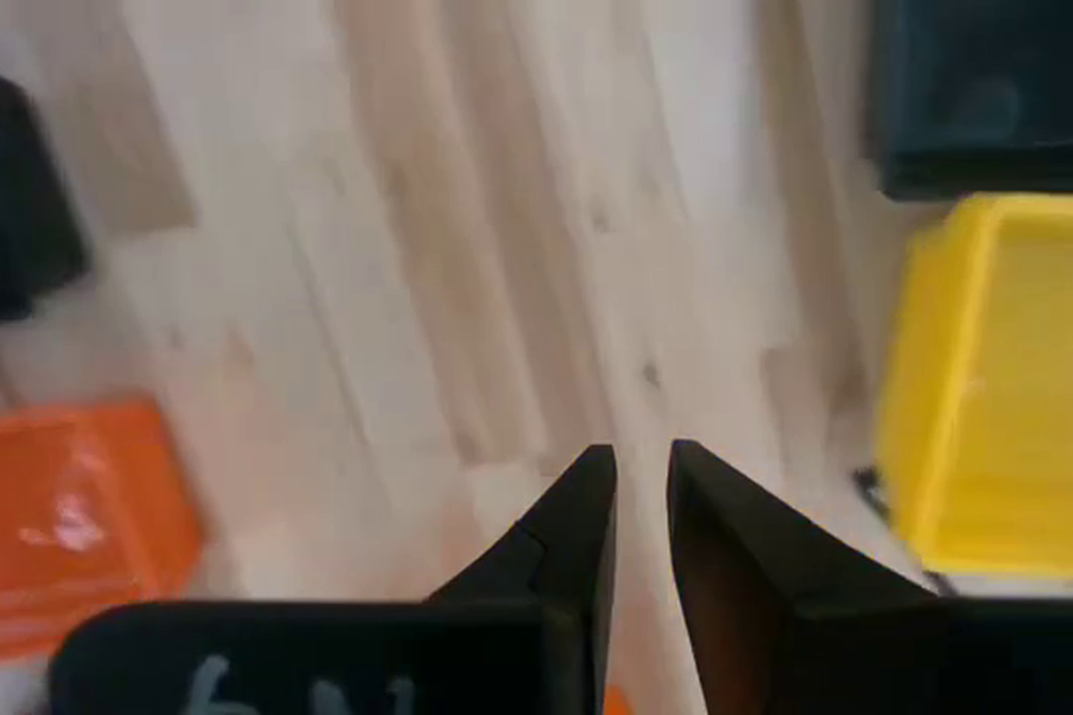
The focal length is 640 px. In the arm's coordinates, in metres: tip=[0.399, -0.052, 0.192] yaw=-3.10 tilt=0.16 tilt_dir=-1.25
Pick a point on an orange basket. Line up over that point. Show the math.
Orange basket: at (66, 519)
Where the gripper would land: (623, 313)
Error right in the image: about -0.289 m
Error up in the image: about -0.109 m
Image right, in the arm's axes = (cos(yaw), sin(yaw)) = (cos(-3.10), sin(-3.10)) = (-0.999, -0.042)
Image up, in the arm's axes = (-sin(yaw), cos(yaw)) = (0.042, -0.999)
Move = error right * image right + error up * image up = -0.289 * (-0.999, -0.042) + (-0.109) * (0.042, -0.999) = (0.284, 0.121) m
Target = tip + move = (0.399, -0.052) + (0.284, 0.121) = (0.683, 0.069) m
Length of the move = sqrt(0.284^2 + 0.121^2) = 0.309 m
Lined up already (within 0.02 m)? 0.309 >= 0.02, so no
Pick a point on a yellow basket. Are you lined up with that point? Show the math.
Yellow basket: at (1042, 426)
Where the gripper would land: (623, 313)
Error right in the image: about 0.162 m
Error up in the image: about -0.035 m
Image right, in the arm's axes = (cos(yaw), sin(yaw)) = (cos(-3.10), sin(-3.10)) = (-0.999, -0.042)
Image up, in the arm's axes = (-sin(yaw), cos(yaw)) = (0.042, -0.999)
Move = error right * image right + error up * image up = 0.162 * (-0.999, -0.042) + (-0.035) * (0.042, -0.999) = (-0.163, 0.028) m
Target = tip + move = (0.399, -0.052) + (-0.163, 0.028) = (0.236, -0.024) m
Length of the move = sqrt((-0.163)^2 + 0.028^2) = 0.165 m
Lined up (within 0.02 m)? 0.165 >= 0.02, so no
